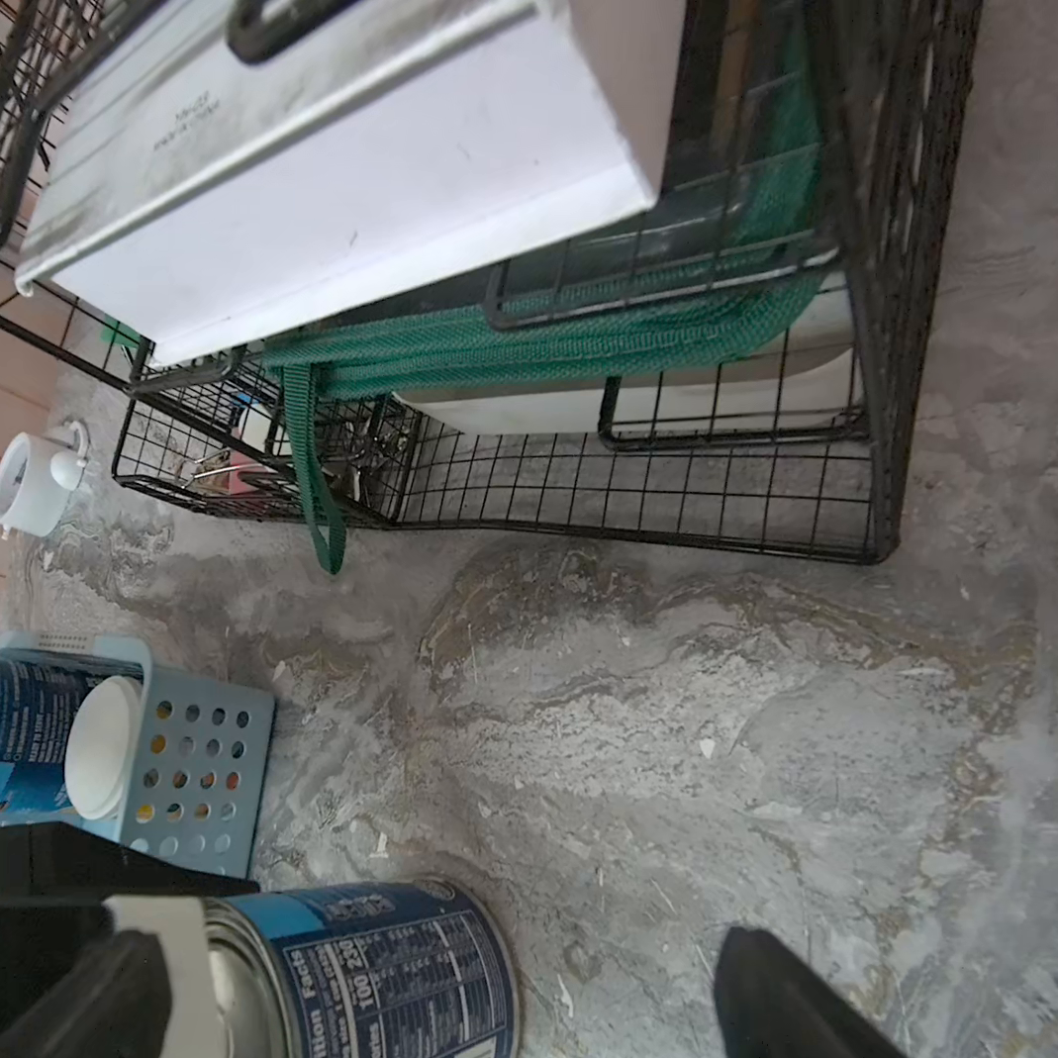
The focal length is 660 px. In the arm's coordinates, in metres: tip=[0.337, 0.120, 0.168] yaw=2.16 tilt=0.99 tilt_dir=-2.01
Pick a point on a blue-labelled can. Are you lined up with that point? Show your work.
Blue-labelled can: pixel (400, 1016)
Where the gripper would land if lowered vertically: (754, 896)
Gap right in the picture ≈ -0.090 m
Gap up in the picture ≈ -0.034 m
Picture right, in the arm's axes = (cos(yaw), sin(yaw)) = (cos(2.16), sin(2.16)) = (-0.556, 0.831)
Picture up, in the arm's axes = (-sin(yaw), cos(yaw)) = (-0.831, -0.556)
Move = gap right * picture right + gap up * picture up = -0.090 * (-0.556, 0.831) + (-0.034) * (-0.831, -0.556) = (0.078, -0.056) m
New position = tip + move = (0.337, 0.120) + (0.078, -0.056) = (0.415, 0.064) m
Distance to move = sqrt(0.078^2 + (-0.056)^2) = 0.096 m
Lined up (within 0.02 m)? 0.096 >= 0.02, so no
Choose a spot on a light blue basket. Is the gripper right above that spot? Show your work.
Light blue basket: pixel (209, 766)
Where the gripper would land if lowered vertically: (754, 896)
Gap right in the picture ≈ -0.250 m
Gap up in the picture ≈ 0.046 m
Picture right, in the arm's axes = (cos(yaw), sin(yaw)) = (cos(2.16), sin(2.16)) = (-0.556, 0.831)
Picture up, in the arm's axes = (-sin(yaw), cos(yaw)) = (-0.831, -0.556)
Move = gap right * picture right + gap up * picture up = -0.250 * (-0.556, 0.831) + 0.046 * (-0.831, -0.556) = (0.101, -0.233) m
New position = tip + move = (0.337, 0.120) + (0.101, -0.233) = (0.438, -0.113) m
Distance to move = sqrt(0.101^2 + (-0.233)^2) = 0.254 m
Lined up (within 0.02 m)? 0.254 >= 0.02, so no
